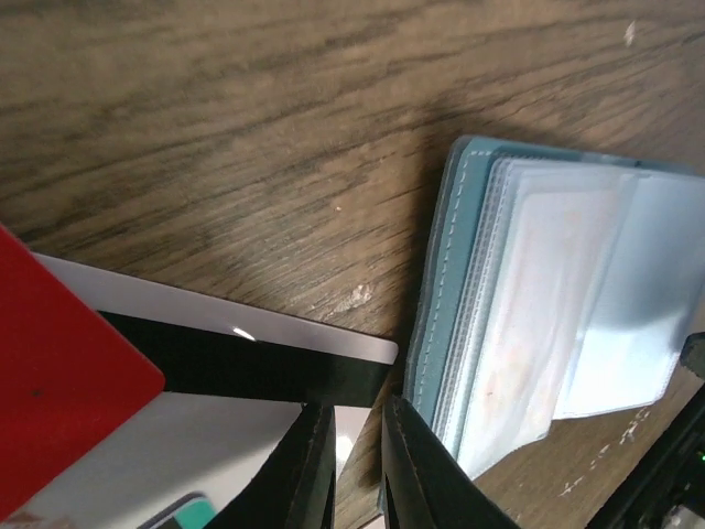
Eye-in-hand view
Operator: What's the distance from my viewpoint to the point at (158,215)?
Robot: 67 mm
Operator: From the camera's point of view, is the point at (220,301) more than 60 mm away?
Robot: yep
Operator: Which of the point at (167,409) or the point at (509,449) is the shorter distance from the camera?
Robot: the point at (167,409)
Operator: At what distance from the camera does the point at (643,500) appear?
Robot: 356 mm
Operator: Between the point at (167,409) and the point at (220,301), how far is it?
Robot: 22 mm
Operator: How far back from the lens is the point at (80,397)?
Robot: 68 mm
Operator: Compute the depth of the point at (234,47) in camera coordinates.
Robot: 65 mm
